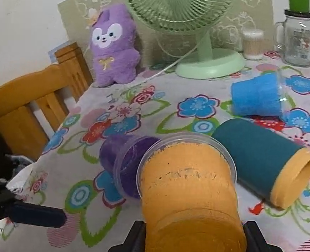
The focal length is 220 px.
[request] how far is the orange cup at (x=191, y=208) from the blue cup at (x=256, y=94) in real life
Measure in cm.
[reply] 23.7cm
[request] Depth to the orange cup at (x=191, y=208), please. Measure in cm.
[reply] Its depth is about 9.8cm.
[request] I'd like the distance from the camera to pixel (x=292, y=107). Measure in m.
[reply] Pixel (x=292, y=107) sits about 0.314m away.
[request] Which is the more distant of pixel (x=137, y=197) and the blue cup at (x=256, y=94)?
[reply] The blue cup at (x=256, y=94) is further.
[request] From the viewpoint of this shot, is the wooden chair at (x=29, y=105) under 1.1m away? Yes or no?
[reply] yes
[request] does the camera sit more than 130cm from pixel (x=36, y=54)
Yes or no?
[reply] no
